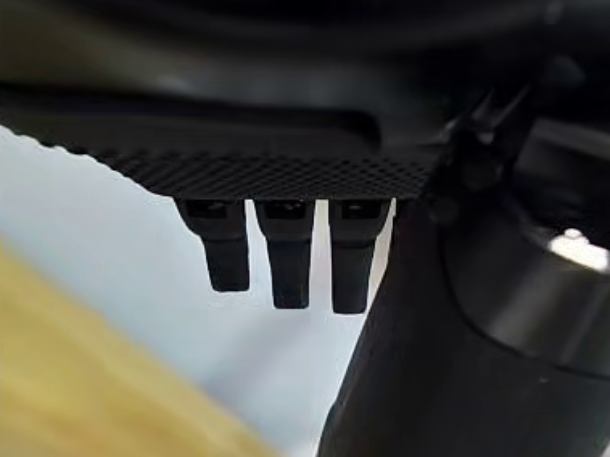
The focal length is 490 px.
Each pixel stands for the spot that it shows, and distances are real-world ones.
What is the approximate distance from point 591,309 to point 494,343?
0.034 ft

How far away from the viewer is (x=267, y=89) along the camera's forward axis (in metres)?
0.056

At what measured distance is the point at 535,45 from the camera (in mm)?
48

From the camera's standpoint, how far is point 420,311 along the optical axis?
59mm

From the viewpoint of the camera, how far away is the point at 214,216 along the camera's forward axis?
0.405ft

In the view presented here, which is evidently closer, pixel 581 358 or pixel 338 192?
pixel 581 358

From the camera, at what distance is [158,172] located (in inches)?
3.07

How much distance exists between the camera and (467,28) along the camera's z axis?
0.048m

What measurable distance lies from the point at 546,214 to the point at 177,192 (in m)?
0.059

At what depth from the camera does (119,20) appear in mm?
51

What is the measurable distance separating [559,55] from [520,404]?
0.038 m

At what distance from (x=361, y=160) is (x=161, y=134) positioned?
2.6 centimetres

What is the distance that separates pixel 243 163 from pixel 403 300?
0.030 metres

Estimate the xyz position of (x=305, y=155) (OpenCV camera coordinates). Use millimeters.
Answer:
(0, -10, 68)

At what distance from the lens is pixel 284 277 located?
174 millimetres

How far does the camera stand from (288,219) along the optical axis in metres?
0.137

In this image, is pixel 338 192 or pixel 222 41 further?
pixel 338 192

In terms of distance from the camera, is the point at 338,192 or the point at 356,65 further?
the point at 338,192

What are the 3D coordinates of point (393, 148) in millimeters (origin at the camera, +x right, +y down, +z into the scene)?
(11, -10, 62)

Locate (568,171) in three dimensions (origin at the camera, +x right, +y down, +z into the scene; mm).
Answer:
(29, -6, 53)
